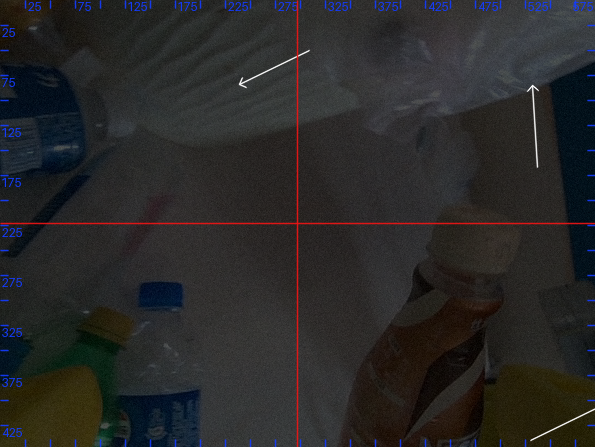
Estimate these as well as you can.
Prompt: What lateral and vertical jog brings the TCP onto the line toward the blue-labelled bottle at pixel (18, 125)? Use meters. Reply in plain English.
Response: 0.140 m to the left and 0.024 m up, then it's aligned.

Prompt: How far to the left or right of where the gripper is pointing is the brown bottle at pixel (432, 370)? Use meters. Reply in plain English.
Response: 0.058 m to the right or so.

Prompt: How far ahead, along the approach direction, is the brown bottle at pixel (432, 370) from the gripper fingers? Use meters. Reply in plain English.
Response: I'd say 0.067 m.

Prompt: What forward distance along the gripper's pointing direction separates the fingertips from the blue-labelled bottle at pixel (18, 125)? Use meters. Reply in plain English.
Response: Approx. 0.148 m.

